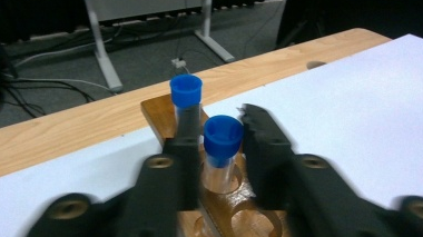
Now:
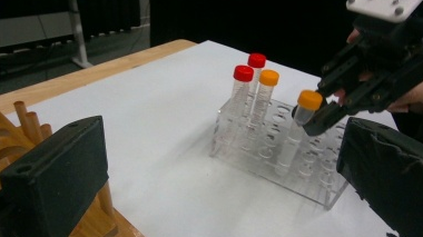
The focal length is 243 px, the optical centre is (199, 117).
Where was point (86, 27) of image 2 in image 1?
out of view
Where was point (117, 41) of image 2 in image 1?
[239, 17]
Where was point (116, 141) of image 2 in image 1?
hidden
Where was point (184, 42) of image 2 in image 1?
[366, 33]
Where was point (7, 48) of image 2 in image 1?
[143, 16]
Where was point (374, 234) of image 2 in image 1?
out of view
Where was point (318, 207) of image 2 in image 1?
out of view
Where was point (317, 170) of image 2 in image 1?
out of view
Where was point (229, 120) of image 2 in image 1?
out of view
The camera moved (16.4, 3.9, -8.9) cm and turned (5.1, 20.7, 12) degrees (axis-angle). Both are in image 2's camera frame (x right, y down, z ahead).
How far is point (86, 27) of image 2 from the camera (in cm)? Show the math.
In image 1: out of view, so can't triangulate
Depth ≈ 220.3 cm
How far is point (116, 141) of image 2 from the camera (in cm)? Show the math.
In image 1: hidden, so can't triangulate
Depth ≈ 32.8 cm
